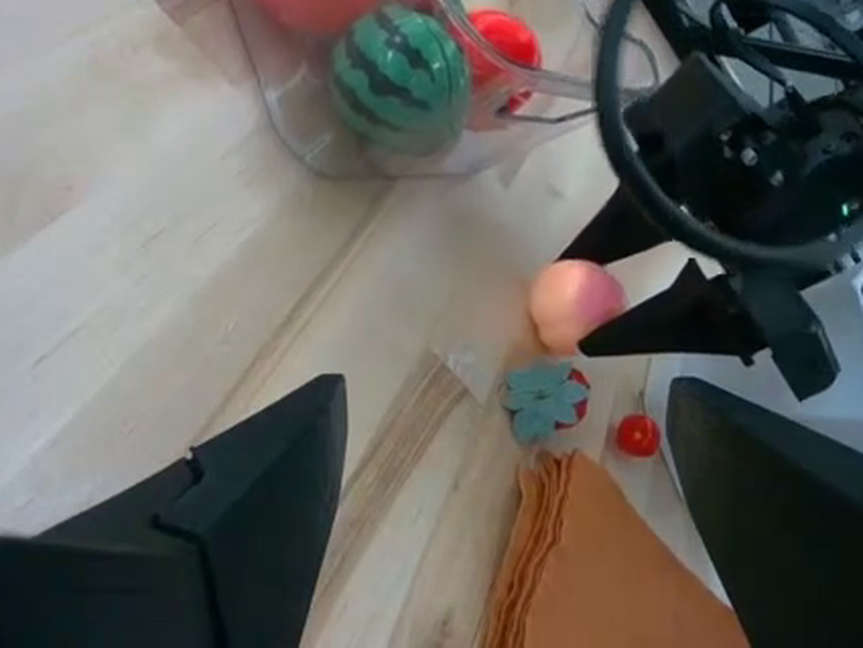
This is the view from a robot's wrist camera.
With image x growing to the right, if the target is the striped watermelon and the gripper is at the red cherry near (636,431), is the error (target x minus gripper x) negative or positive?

negative

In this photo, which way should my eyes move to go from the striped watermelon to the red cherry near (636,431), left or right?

right

